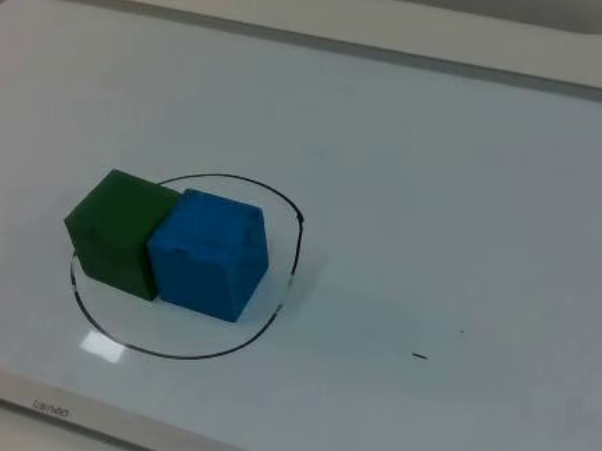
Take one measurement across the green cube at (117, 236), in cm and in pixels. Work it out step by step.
Actual size ≈ 6.5 cm
Edge pixels: (102, 282), (137, 177)
Apparent size = √((137 - 102)² + (282 - 177)²) = 111 px
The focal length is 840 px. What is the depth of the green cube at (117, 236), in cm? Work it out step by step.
Distance from the camera = focal length · actual size / apparent size = 840 · 6.5 / 111 = 49.2 cm
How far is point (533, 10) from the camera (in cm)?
71.8
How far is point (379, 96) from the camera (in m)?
0.620
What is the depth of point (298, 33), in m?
0.679
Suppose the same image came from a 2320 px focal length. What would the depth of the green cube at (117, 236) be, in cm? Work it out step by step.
Distance from the camera = focal length · actual size / apparent size = 2320 · 6.5 / 111 = 135.9 cm
